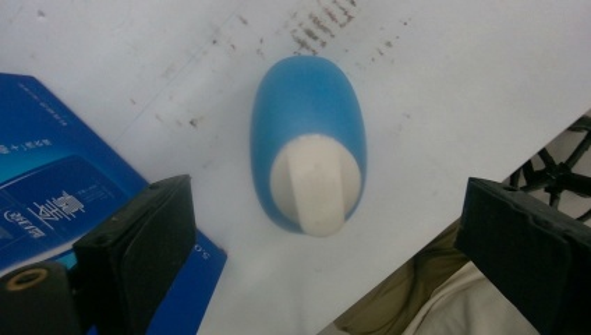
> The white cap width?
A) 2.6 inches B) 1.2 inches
B) 1.2 inches
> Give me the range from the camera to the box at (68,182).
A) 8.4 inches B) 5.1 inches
A) 8.4 inches
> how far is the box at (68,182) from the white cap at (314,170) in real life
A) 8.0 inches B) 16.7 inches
A) 8.0 inches
